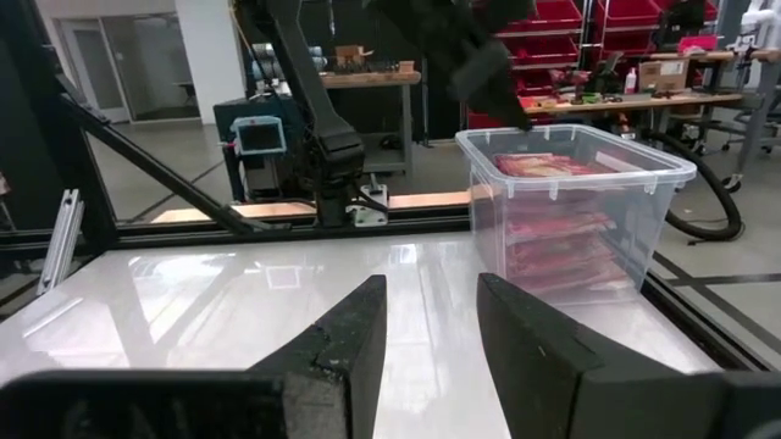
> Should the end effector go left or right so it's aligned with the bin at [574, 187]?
right
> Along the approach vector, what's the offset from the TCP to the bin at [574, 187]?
228mm
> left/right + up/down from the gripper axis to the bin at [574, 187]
144mm right and 35mm down
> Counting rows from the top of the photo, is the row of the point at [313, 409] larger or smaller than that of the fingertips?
larger
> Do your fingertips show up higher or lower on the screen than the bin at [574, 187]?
lower
